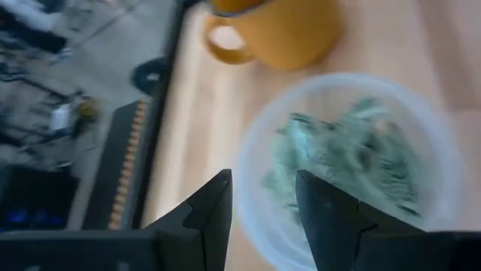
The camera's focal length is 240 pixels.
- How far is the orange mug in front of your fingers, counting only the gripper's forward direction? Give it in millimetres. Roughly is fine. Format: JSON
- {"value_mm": 126}
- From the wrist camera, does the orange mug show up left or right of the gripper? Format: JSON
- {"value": "right"}
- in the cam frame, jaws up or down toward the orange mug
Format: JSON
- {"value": "up"}
